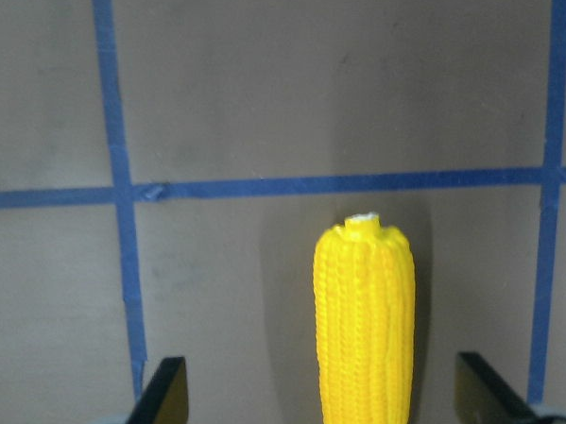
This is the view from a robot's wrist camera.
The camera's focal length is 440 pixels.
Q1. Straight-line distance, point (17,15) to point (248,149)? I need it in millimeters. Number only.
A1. 137

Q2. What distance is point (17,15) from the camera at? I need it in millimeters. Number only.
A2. 224

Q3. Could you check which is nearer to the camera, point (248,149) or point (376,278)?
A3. point (376,278)

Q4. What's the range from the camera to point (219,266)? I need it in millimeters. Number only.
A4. 250

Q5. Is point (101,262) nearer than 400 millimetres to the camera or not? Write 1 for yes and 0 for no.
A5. 1

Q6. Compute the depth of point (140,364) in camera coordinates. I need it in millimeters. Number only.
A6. 261

